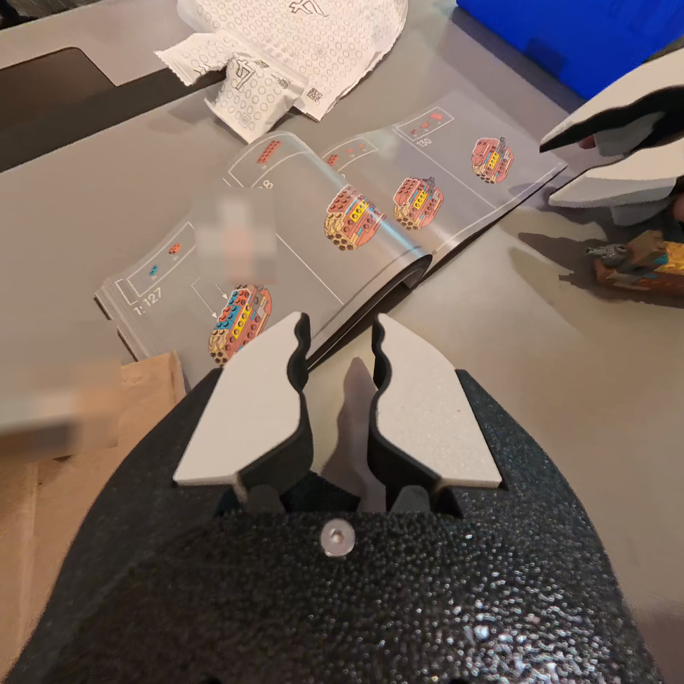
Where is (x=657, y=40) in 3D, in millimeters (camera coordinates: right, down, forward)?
(243, -233, 222)

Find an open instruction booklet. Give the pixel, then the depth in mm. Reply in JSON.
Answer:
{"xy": [370, 222], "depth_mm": 161}

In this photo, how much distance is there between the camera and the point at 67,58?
0.27 meters

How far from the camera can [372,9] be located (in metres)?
0.28

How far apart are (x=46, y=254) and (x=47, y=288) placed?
1.10 inches

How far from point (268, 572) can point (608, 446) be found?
0.666 feet

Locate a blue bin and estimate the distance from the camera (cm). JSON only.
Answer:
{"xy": [555, 37], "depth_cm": 27.3}

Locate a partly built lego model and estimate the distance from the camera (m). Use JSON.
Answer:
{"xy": [644, 266], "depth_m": 0.178}

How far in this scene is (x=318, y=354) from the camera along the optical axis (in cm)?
16.1

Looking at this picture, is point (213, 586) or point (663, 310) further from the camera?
point (663, 310)

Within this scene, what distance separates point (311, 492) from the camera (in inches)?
5.85

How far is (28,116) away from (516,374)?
429 mm

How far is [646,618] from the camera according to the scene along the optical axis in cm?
13.5

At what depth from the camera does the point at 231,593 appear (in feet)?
0.14

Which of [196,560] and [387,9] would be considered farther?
[387,9]

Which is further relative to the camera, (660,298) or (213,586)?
(660,298)

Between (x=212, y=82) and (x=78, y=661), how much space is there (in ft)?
1.22

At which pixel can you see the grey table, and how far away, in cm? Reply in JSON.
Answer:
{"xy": [481, 370], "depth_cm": 17.7}

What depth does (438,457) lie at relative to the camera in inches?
2.60

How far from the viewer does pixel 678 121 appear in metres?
0.18

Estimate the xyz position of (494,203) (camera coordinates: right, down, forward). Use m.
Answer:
(0.118, -0.107, 0.222)
